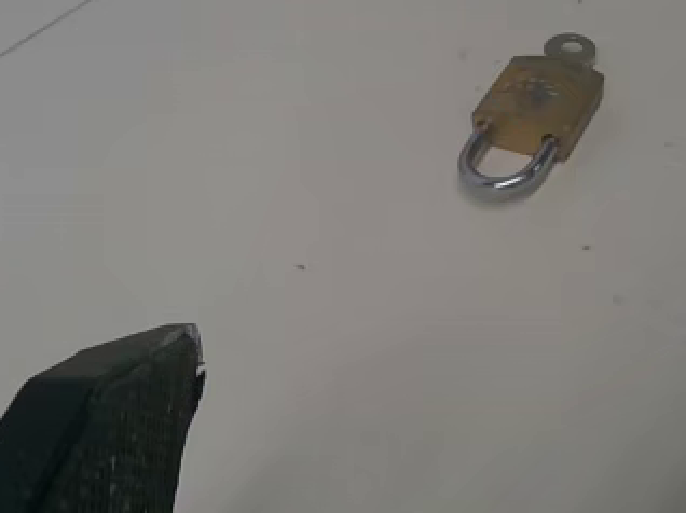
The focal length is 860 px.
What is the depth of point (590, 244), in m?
0.172
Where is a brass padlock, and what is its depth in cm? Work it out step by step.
Position in the image: (540, 104)
Opposite edges: (491, 90), (573, 145)
Size in the image = √((573 − 491)² + (145 − 90)²) = 99 px
Real size ≈ 2.2 cm
Distance = focal length × real size / size in the image = 860 × 2.2 / 99 = 19.1 cm
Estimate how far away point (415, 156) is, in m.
0.197
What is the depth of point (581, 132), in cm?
18.9
